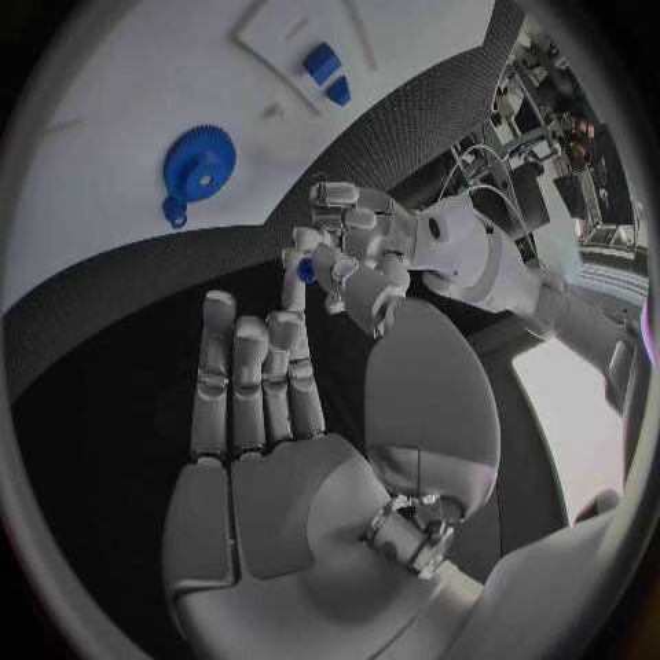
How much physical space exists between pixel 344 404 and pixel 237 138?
0.932 meters

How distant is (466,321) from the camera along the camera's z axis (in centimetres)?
230.0

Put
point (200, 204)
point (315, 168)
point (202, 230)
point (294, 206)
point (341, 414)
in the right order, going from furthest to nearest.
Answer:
1. point (341, 414)
2. point (294, 206)
3. point (315, 168)
4. point (202, 230)
5. point (200, 204)

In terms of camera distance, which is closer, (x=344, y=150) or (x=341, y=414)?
(x=344, y=150)

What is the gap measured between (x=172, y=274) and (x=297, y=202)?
22.4 centimetres

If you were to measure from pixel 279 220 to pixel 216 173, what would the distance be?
213 mm

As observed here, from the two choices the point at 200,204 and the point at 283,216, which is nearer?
the point at 200,204

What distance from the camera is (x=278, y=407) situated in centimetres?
10.8

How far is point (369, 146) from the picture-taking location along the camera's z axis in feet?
0.777

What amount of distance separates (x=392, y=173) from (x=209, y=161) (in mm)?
458

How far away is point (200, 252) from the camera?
0.734 feet

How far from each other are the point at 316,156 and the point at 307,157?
16 millimetres

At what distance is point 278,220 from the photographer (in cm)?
31.3

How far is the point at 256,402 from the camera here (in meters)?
0.099

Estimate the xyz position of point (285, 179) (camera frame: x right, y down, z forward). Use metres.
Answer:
(-0.052, -0.159, 0.212)

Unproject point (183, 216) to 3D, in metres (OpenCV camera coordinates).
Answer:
(-0.124, -0.079, 0.122)

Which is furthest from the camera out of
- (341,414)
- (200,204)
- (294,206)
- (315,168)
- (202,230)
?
(341,414)

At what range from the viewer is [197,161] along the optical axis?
9.5 cm

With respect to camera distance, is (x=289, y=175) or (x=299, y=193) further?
(x=299, y=193)

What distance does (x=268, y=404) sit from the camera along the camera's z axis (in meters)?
0.107

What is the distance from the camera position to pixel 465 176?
680 mm

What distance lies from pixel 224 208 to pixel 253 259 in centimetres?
22.2

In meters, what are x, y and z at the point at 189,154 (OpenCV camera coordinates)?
(-0.096, -0.099, 0.087)
